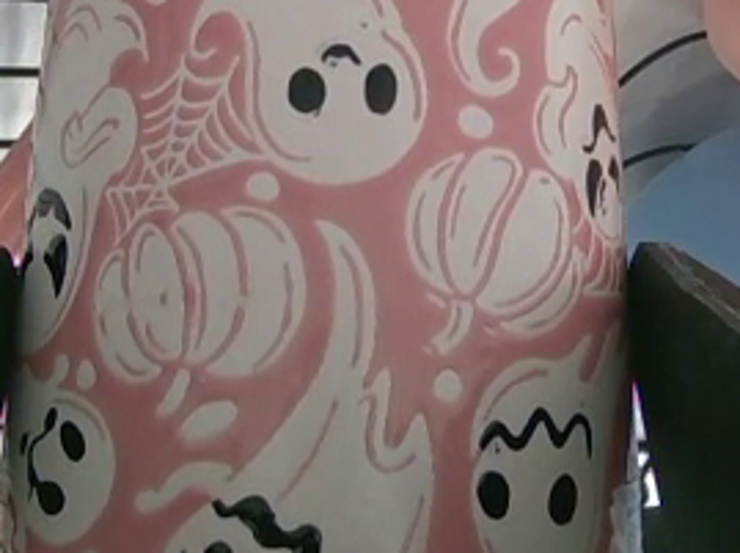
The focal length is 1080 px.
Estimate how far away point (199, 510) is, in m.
0.102
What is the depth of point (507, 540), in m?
0.106
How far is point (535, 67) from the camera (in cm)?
11.7
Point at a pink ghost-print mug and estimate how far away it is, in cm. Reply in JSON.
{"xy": [317, 422], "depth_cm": 10.2}
